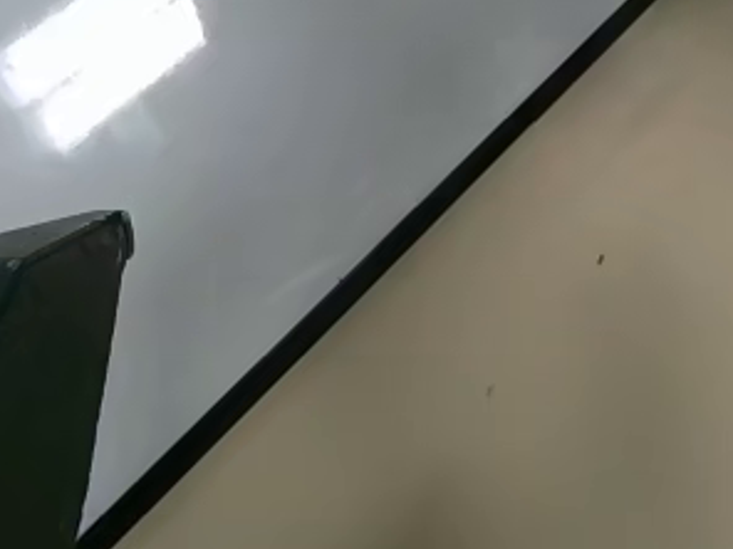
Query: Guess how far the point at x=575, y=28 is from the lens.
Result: 195 millimetres from the camera.
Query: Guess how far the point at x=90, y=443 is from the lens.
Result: 93 millimetres from the camera.
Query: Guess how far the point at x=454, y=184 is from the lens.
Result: 181 millimetres from the camera.
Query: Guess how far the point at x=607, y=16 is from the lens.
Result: 199 millimetres from the camera.
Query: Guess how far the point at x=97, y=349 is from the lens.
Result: 95 millimetres from the camera.
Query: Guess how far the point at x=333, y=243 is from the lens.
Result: 168 millimetres from the camera.
